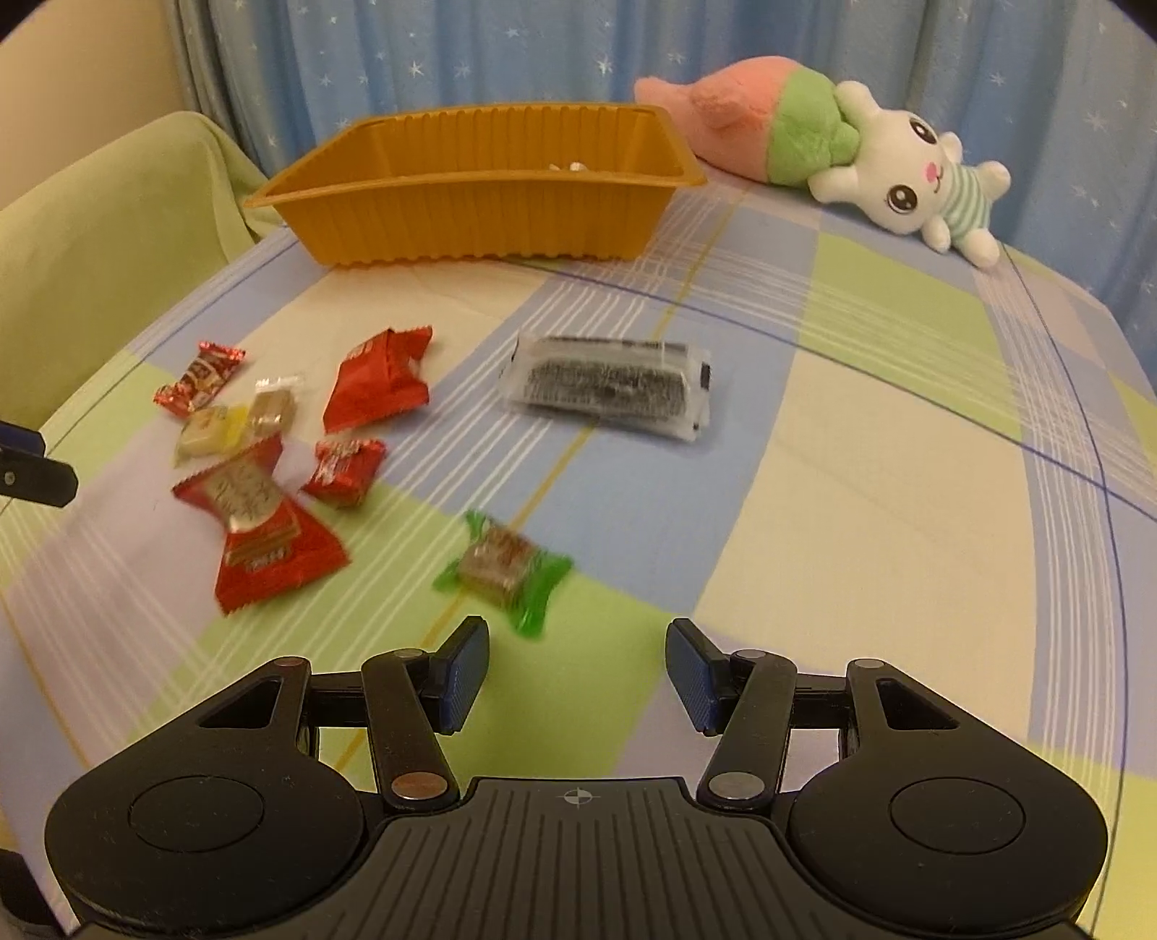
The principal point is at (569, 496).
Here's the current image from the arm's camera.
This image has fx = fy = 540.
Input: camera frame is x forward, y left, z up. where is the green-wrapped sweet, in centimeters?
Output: 17.2, 2.4, -2.2
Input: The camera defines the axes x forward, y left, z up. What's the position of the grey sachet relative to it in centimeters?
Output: 21.8, -1.4, 4.6
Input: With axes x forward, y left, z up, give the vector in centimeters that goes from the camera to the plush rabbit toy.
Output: 33.4, -26.0, 28.3
